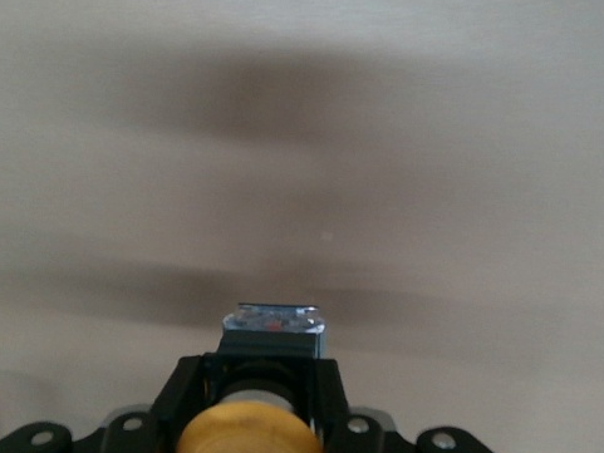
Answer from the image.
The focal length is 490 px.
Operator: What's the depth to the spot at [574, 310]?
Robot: 0.223 metres.
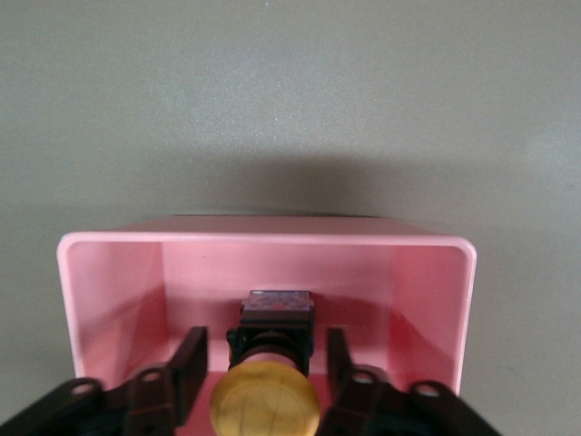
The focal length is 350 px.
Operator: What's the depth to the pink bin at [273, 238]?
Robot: 0.115 metres.
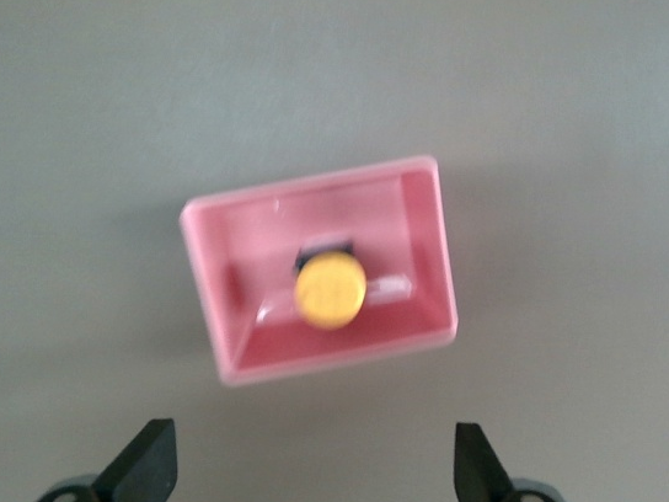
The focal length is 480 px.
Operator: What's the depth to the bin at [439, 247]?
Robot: 0.282 metres.
